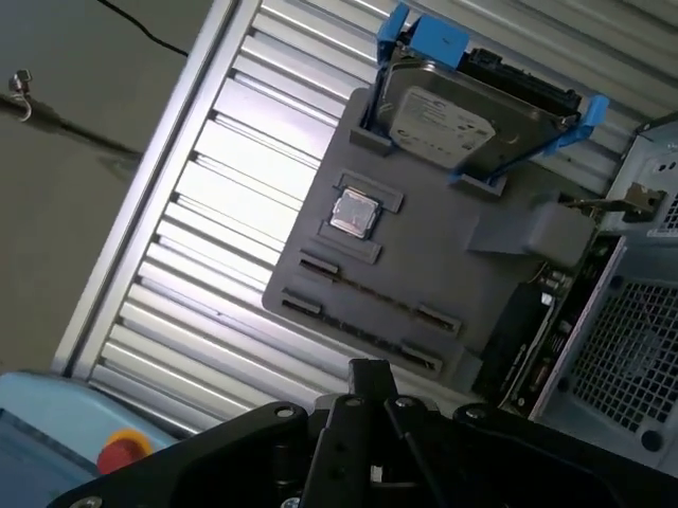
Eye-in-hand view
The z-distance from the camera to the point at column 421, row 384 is 369 mm.
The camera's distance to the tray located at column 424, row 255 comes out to 358 mm.
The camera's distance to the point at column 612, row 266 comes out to 306 mm.
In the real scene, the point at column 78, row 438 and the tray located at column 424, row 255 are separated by 321 mm, point to point.
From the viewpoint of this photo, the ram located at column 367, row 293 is 358 mm away.
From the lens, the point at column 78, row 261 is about 1169 mm away.
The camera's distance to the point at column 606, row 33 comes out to 358 mm.
